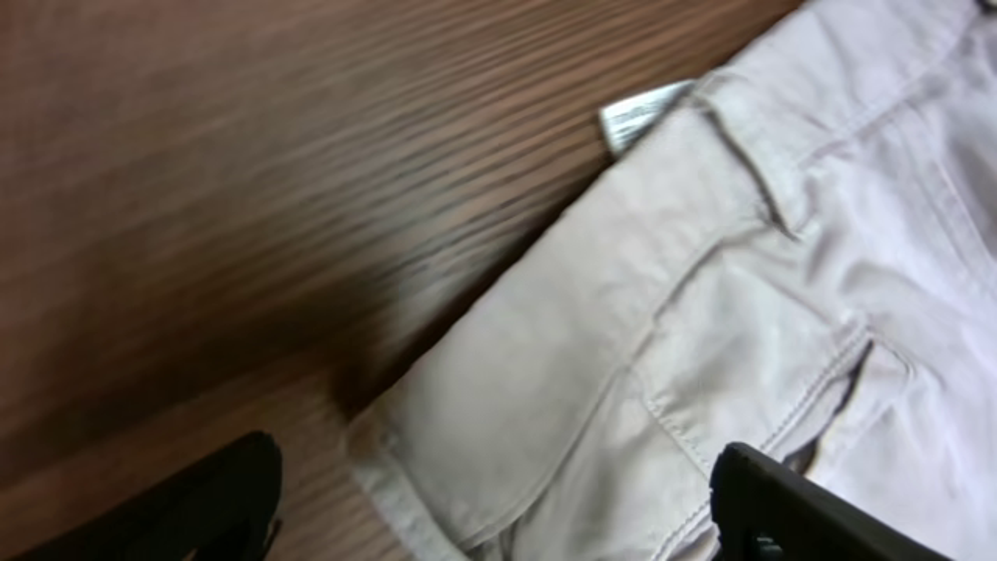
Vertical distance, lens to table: 13 cm
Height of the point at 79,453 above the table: 0 cm
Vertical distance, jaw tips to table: 4 cm
